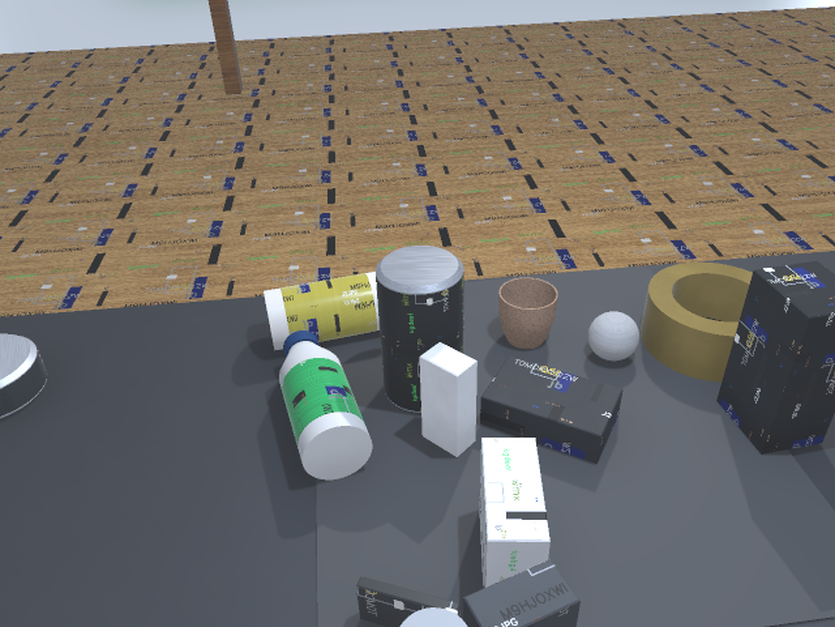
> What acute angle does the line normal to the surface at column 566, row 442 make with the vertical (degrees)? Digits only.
90
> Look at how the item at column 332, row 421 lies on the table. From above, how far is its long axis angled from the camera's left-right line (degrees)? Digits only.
71
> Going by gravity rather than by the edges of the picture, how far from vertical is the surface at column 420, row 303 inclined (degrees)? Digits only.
0
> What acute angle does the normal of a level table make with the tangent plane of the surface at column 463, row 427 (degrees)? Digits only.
0
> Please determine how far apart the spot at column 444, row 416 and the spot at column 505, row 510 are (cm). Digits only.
12.4
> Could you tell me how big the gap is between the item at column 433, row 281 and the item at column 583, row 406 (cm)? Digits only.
2.7
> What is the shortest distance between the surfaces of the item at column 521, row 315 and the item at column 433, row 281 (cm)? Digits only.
5.7
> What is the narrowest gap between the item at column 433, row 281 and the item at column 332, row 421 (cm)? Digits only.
3.0
